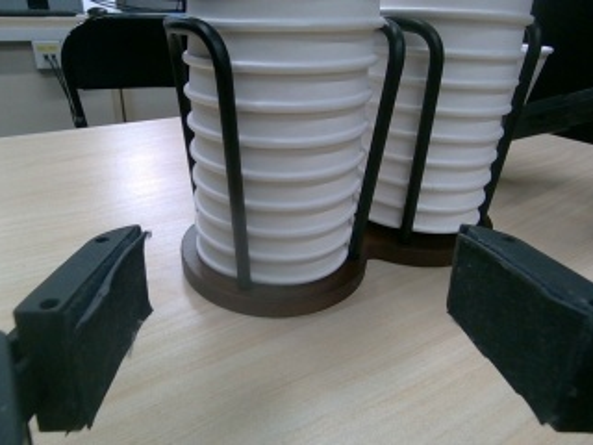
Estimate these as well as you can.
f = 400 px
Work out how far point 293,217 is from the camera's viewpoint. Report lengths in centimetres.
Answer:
Its depth is about 18.1 cm.
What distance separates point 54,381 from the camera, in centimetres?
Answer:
Somewhere near 6.3 cm.
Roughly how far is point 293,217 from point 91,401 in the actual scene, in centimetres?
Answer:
I get 12.2 cm.
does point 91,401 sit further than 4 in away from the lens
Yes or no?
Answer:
No
